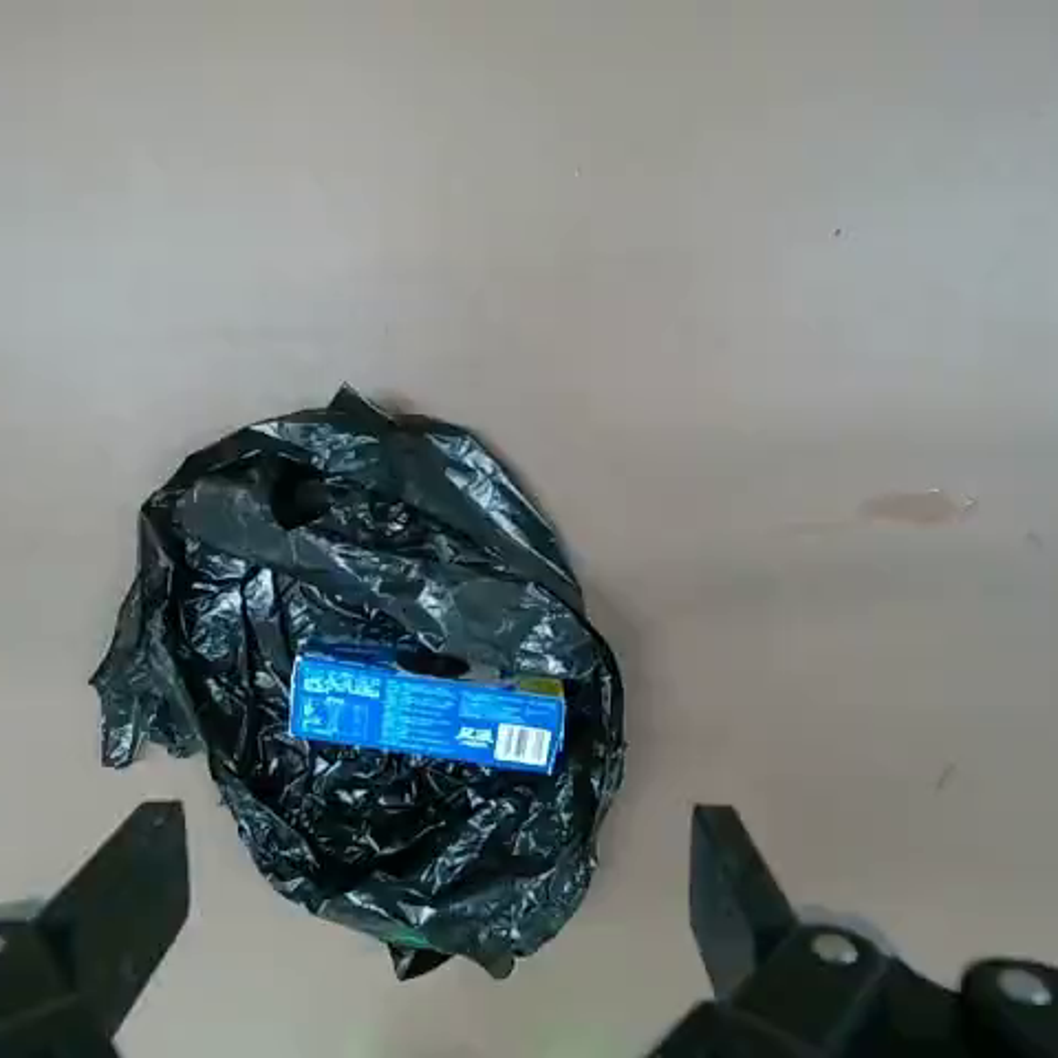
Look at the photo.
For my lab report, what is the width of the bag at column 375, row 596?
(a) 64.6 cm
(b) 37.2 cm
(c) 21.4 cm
b
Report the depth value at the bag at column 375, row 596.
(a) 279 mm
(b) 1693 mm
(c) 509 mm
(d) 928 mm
c
